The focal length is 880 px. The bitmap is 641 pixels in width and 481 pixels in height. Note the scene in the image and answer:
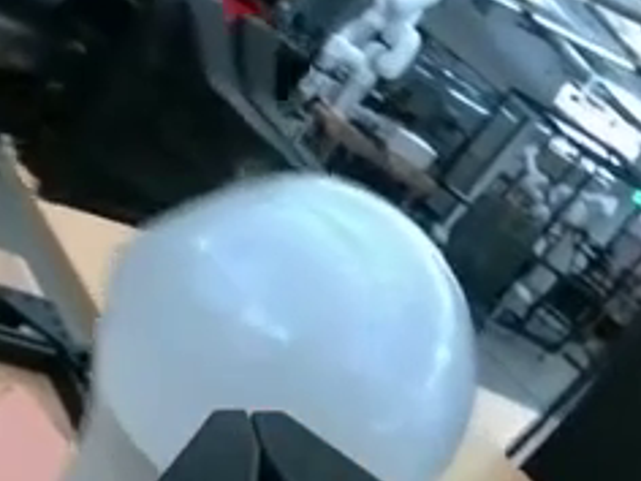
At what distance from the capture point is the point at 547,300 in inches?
205.76

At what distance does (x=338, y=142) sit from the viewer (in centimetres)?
341.4

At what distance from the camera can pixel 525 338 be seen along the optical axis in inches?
204.08

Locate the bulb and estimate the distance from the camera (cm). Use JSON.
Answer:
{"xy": [281, 351], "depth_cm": 12.2}

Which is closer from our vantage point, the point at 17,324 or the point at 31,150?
the point at 31,150

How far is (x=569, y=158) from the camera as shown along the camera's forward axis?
527.2 cm

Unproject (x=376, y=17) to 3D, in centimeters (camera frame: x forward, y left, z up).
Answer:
(329.7, -18.1, 79.9)

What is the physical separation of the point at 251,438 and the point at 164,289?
0.04 m

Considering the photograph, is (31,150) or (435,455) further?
(31,150)

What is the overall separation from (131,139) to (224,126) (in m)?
0.02

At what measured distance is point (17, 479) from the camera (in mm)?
506

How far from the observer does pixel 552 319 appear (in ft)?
17.16

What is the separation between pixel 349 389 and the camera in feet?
0.40

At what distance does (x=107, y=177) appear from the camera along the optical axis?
201mm

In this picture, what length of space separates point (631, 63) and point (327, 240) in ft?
18.88

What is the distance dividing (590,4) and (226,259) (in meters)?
5.76

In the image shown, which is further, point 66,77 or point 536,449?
point 536,449

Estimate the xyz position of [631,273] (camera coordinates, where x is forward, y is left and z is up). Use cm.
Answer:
(518.7, -166.4, -18.9)
